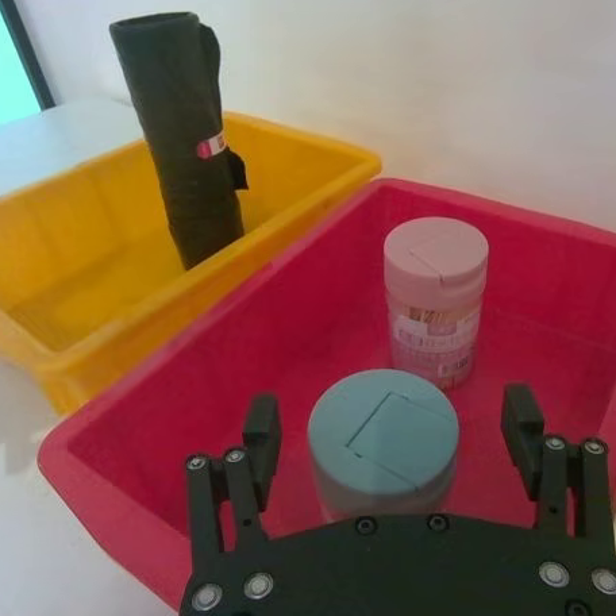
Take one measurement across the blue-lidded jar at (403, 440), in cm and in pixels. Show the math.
True size ≈ 4.7 cm
Edges: (310, 447), (458, 436)
Size in the image = √((458 − 310)² + (447 − 436)²) = 148 px
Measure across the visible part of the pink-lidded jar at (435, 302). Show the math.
True size ≈ 4.5 cm
Edges: (387, 302), (481, 302)
Size in the image = 481 − 387 = 94 px
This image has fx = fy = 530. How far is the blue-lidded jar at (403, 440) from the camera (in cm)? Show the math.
Distance = focal length × true size ÷ size in the image = 530 × 4.7 ÷ 148 = 16.8 cm
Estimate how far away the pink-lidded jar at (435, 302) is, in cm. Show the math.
Distance = focal length × true size ÷ size in the image = 530 × 4.5 ÷ 94 = 25.4 cm
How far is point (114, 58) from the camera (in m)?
0.614
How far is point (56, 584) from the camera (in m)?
0.218
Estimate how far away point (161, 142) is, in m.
0.310
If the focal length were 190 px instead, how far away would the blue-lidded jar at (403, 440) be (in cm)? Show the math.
Distance = focal length × true size ÷ size in the image = 190 × 4.7 ÷ 148 = 6.0 cm
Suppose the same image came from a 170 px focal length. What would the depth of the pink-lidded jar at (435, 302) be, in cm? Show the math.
Distance = focal length × true size ÷ size in the image = 170 × 4.5 ÷ 94 = 8.1 cm
